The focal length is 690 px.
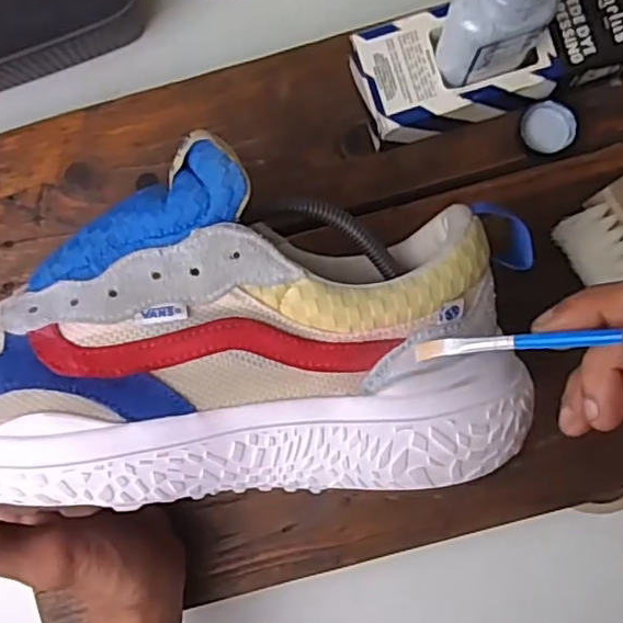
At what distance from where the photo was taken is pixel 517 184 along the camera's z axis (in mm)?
384

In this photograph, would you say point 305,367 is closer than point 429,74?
Yes

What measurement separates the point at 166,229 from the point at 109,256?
0.03 metres

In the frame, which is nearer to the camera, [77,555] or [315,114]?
[77,555]

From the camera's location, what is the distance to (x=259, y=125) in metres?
0.39

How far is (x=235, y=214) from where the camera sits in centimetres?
26.8

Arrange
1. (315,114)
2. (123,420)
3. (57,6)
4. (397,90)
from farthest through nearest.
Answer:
(57,6) > (315,114) > (397,90) > (123,420)

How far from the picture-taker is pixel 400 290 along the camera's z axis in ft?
0.91

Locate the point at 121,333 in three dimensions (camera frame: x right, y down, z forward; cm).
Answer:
(-7.4, 0.9, 26.7)

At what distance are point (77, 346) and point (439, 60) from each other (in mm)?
225

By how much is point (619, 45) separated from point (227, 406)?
10.45 inches

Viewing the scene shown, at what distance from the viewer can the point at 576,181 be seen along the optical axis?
0.38 metres

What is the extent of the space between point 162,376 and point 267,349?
0.04 m

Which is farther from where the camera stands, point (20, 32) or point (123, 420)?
point (20, 32)

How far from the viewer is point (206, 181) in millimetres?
267

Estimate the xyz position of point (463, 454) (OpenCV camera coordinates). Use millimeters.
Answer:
(61, 58, 278)

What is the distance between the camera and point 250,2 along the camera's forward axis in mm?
444

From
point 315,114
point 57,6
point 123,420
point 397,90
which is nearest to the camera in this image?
point 123,420

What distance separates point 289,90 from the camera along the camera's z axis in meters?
0.39

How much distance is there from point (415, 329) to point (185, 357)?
0.305ft

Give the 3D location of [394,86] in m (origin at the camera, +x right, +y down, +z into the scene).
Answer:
(0.041, -0.113, 0.355)

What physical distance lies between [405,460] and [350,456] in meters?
0.02

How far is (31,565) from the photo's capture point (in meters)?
0.26
